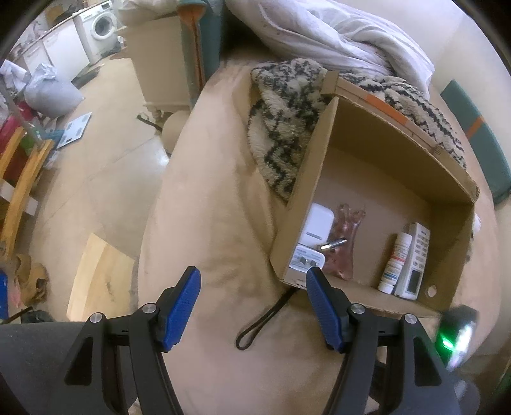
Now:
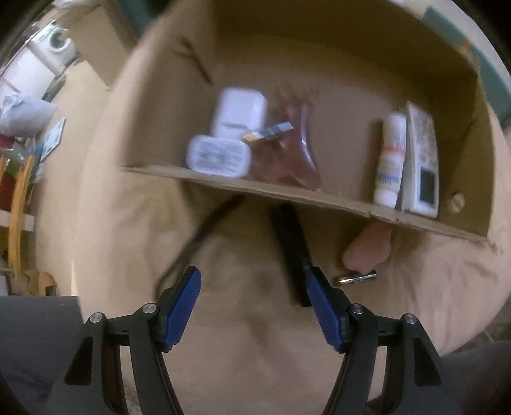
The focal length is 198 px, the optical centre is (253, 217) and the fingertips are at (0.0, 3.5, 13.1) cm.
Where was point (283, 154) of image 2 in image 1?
[336, 258]
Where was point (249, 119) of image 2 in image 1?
[323, 233]
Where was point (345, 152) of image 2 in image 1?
[369, 257]
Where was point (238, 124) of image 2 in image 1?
[315, 235]
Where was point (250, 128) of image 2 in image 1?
[324, 240]
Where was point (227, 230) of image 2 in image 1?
[295, 303]
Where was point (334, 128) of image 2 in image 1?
[368, 241]
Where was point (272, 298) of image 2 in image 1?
[313, 344]
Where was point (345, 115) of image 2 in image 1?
[376, 231]
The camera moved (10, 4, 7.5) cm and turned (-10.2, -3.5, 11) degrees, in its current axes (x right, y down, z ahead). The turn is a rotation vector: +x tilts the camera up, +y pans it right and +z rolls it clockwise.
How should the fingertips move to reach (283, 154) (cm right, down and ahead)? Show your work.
Same point in image 1: (336, 258)
Lens distortion: too large to triangulate
Depth by eye ~ 16.1 cm
Right of the camera ~ 2.5 cm
Down from the camera ~ -5.4 cm
Offset = (right, down, depth) - fingertips = (2.5, -5.4, 16.1) - (0.0, 3.5, 13.1) = (2.5, -8.9, 3.0) cm
Between the fingers? no
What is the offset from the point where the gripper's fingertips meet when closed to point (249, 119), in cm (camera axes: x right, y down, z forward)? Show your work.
Same point in image 1: (323, 233)
Lens distortion: small
With the camera's turn undone = (323, 233) rotated by (10.2, 3.5, -11) degrees = (336, 182)
Disparity in x = 336 - 249 = 87 px
Pixels from centre = 336 - 253 = 83 px
Depth = (focal length * move right - pixels from centre * move ahead) / disparity = (198 * 10 - 83 * 7.5) / 87 = (1980 - 622.5) / 87 = 1357.5 / 87 = 15.6 cm
Right of the camera ~ -0.3 cm
Down from the camera ~ -8.5 cm
Offset = (right, down, depth) - fingertips = (-0.3, -8.5, 15.6) - (0.0, 3.5, 13.1) = (-0.3, -12.0, 2.5) cm
Between the fingers? no
